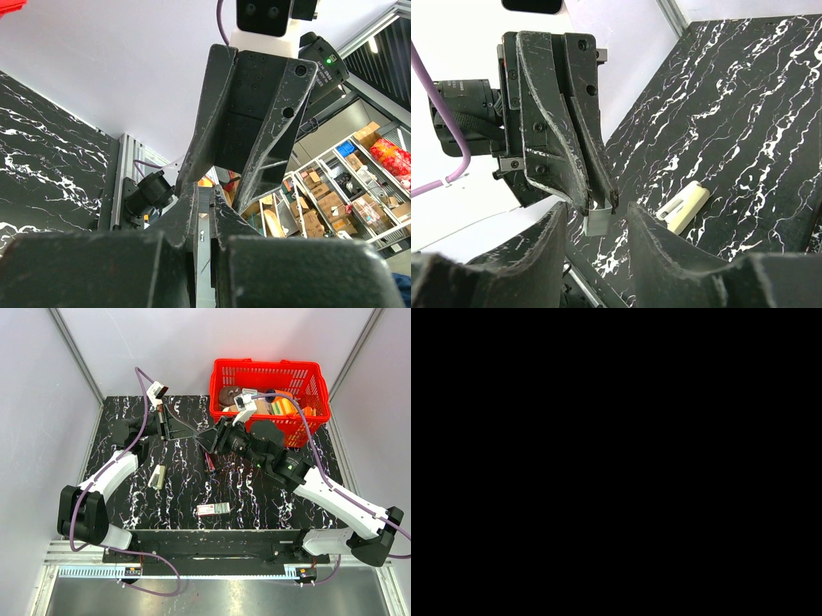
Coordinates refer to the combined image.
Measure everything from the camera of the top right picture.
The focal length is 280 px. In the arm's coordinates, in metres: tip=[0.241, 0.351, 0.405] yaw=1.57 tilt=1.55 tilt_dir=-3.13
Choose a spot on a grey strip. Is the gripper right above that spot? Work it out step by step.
Grey strip: at (599, 223)
Going straight down, the gripper lands at: (598, 209)
Offset right in the image: about -0.001 m
Offset up in the image: about -0.006 m
Image right, in the arm's axes = (cos(yaw), sin(yaw)) = (cos(1.57), sin(1.57)) = (0.001, 1.000)
Image up, in the arm's axes = (-sin(yaw), cos(yaw)) = (-1.000, 0.001)
Move = offset right * image right + offset up * image up = -0.001 * (0.001, 1.000) + (-0.006) * (-1.000, 0.001) = (0.006, -0.001) m
New position = tip + move = (0.241, 0.351) + (0.006, -0.001) = (0.247, 0.350) m
Distance to move = sqrt(0.006^2 + (-0.001)^2) = 0.006 m
Lined up (within 0.02 m)? 0.006 < 0.02, so yes
